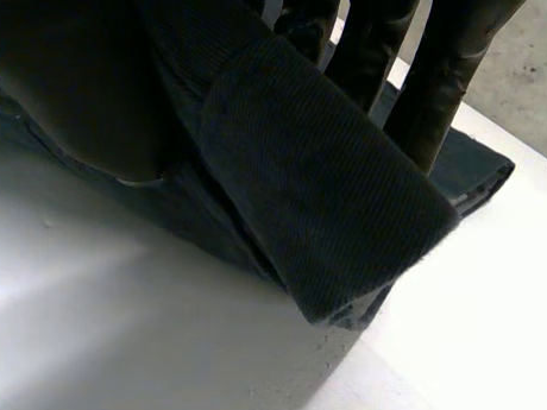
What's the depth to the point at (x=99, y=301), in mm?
The point at (x=99, y=301) sits about 152 mm away.
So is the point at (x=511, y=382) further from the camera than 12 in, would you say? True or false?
false
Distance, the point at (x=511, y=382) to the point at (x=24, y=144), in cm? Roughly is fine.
Just about 24 cm.
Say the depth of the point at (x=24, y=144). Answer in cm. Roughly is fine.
It's 19 cm away.
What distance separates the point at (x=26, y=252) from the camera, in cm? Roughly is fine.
Depth: 15 cm.
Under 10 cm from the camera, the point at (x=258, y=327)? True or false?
false
